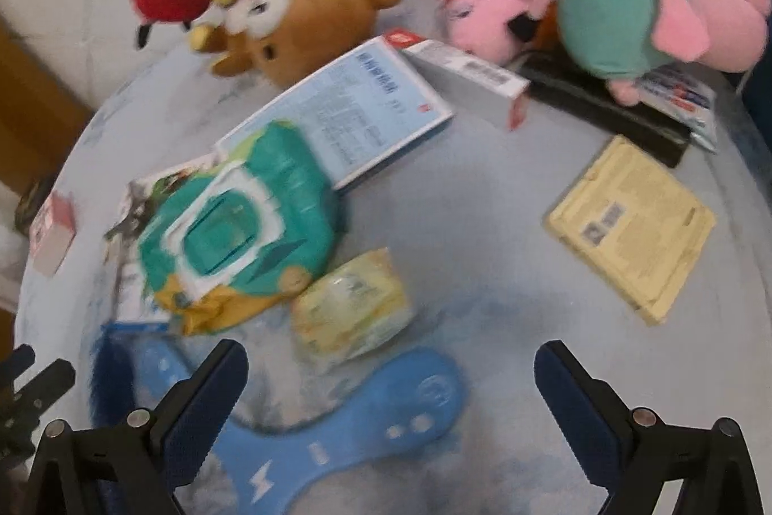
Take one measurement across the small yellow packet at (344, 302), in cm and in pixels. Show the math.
Physical span ≈ 5.4 cm
Edges: (330, 272), (368, 353)
Span in pixels = √((368 - 330)² + (353 - 272)²) = 89 px
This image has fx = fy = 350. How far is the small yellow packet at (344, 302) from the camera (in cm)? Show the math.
Distance from the camera = focal length · physical span / span in pixels = 350 · 5.4 / 89 = 21.2 cm
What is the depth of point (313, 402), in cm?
20.3
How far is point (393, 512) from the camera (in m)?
0.163
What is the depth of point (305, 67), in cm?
26.0
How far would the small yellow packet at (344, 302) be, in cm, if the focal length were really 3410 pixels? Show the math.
Distance from the camera = focal length · physical span / span in pixels = 3410 · 5.4 / 89 = 206.9 cm
